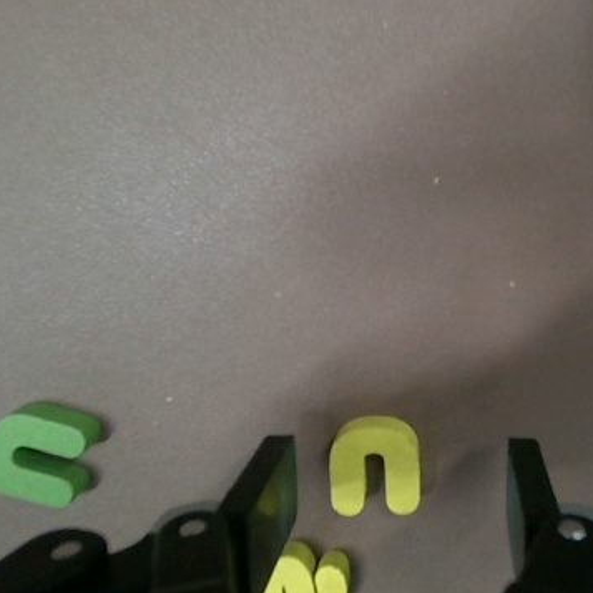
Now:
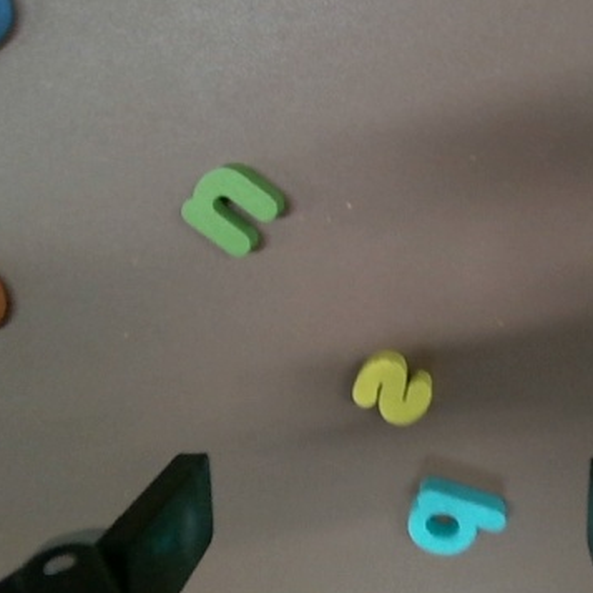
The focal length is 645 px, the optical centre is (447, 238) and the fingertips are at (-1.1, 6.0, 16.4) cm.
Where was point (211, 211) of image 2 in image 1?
[14, 469]
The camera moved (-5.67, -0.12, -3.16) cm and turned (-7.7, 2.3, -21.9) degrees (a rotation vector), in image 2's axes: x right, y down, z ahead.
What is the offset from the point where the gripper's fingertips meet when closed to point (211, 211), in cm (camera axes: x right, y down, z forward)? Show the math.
Match in image 1: (14, 469)
Lens distortion: small
With the camera's turn undone = (14, 469) rotated by (7.7, -2.3, 21.9) degrees = (-54, 201)
Parallax in x = -54 - 211 = -265 px
Pixels from centre = -54 - 447 = -501 px
Depth = (focal length * move right - pixels from centre * move ahead) / parallax = (645 * (-5.67) - (-501) * (-3.16)) / (-265) = (-3657.15 - 1583.16) / (-265) = -5240.31 / (-265) = 19.8 cm
Right of the camera = (x - centre x) * depth / focal length = (211 - 447) * 19.8 / 645 = -7.2 cm
Down from the camera = (y - centre y) * depth / focal length = (211 - 238) * 19.8 / 645 = -0.8 cm
Offset = (right, down, depth) - fingertips = (-7.2, -0.8, 19.8) - (-1.1, 6.0, 16.4) = (-6.1, -6.8, 3.4) cm
Between the fingers? no
